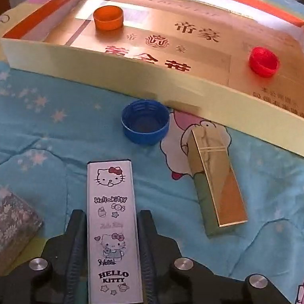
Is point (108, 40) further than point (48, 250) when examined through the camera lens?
Yes

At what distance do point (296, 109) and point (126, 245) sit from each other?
186mm

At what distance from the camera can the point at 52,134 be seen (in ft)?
0.495

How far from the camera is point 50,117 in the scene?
0.521ft

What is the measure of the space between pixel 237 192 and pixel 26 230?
11.0 cm

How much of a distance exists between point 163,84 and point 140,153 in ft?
0.159

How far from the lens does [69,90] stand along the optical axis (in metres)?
0.174

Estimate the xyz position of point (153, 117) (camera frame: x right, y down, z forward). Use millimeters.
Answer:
(2, -22, 157)

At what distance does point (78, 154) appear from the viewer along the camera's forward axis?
14.6cm

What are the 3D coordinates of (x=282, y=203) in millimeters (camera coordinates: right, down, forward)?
(86, 32, 142)

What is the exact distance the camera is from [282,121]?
14.8cm

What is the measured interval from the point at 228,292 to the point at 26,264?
0.233ft

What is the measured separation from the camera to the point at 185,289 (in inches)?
2.90

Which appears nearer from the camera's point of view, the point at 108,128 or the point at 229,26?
the point at 108,128

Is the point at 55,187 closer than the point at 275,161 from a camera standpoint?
Yes

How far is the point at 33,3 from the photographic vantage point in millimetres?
262

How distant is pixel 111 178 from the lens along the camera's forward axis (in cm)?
12.9
